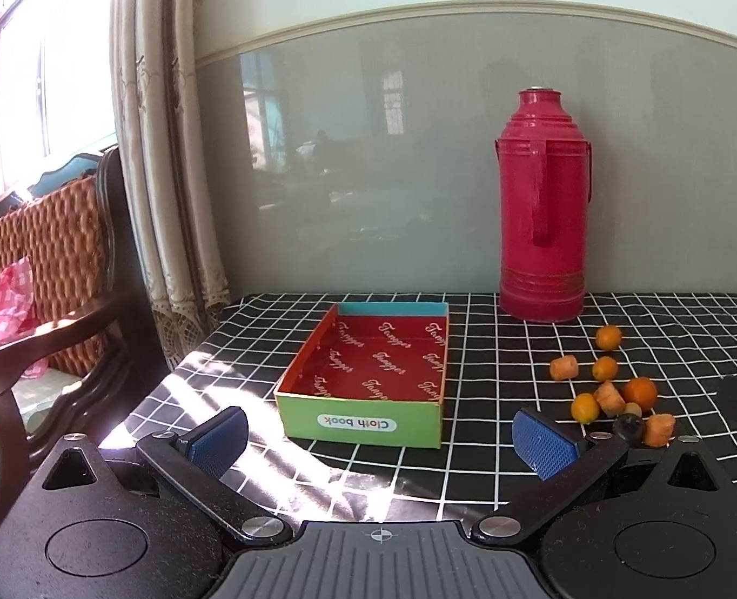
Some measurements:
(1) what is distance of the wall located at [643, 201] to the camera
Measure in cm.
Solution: 60.5
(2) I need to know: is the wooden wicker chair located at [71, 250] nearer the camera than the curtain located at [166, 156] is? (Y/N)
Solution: N
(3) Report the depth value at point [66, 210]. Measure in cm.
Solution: 78.5
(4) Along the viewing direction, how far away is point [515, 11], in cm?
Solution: 54.9
